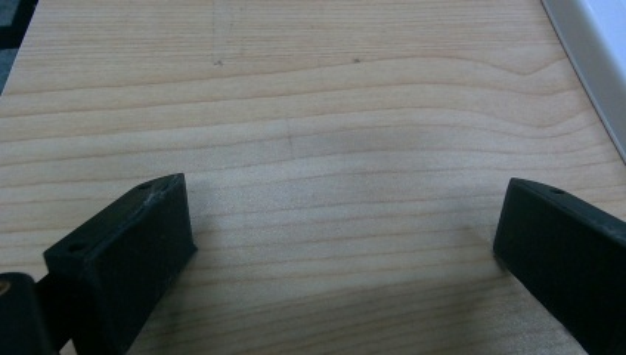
Query: i need the depth for point [22, 55]
Tell me briefly.
Result: Depth: 0.130 metres.
Query: Tell me the distance from the viewpoint to point [250, 124]. Tell me briefly.
Result: 0.117 metres from the camera.
Query: How far into the scene is point [409, 283], counting from the camera? Tell me briefly.
Result: Depth: 0.094 metres.
Query: Is point [520, 280] more than 0.19 metres from where the picture was taken?
Result: no
Query: What's the as-the-crow-flies distance from point [22, 55] to point [520, 280]? Tell me briefly.
Result: I'd say 0.192 metres.
